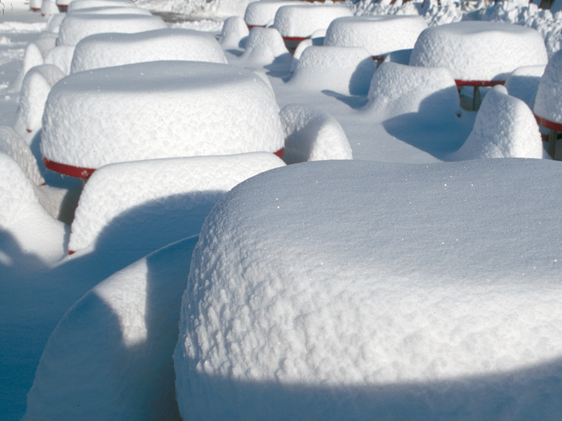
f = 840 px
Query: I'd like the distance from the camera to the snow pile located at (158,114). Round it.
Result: Its depth is about 3.6 metres.
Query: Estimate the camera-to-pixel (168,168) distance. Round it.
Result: Roughly 3.2 metres.
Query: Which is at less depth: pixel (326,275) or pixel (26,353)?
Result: The nearer one is pixel (326,275).
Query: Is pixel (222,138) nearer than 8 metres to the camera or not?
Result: Yes
